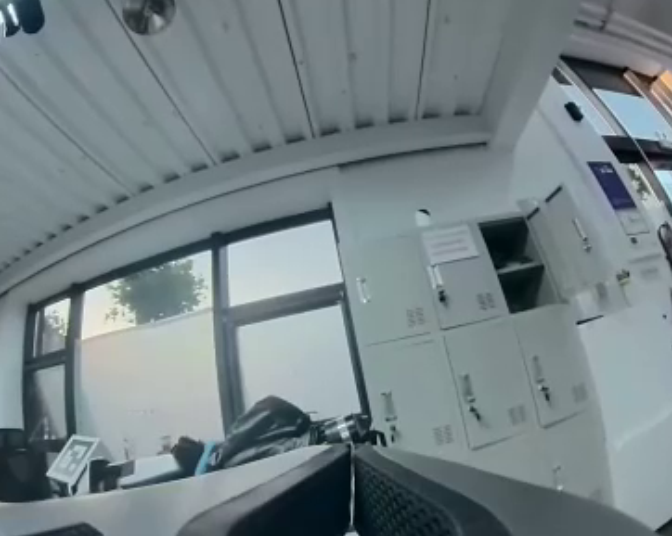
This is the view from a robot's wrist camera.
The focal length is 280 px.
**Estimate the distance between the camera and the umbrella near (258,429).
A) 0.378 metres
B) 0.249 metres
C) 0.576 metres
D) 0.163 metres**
B

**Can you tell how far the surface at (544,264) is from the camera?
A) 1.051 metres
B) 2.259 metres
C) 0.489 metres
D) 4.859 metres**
A

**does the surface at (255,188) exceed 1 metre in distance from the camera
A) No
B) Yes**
B

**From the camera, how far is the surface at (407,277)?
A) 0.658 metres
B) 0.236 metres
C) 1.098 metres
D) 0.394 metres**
C

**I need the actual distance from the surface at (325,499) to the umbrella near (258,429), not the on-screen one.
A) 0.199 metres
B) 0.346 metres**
A

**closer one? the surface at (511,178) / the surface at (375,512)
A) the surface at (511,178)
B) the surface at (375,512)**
B

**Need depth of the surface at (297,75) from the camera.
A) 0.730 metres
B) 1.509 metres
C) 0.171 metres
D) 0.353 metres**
B

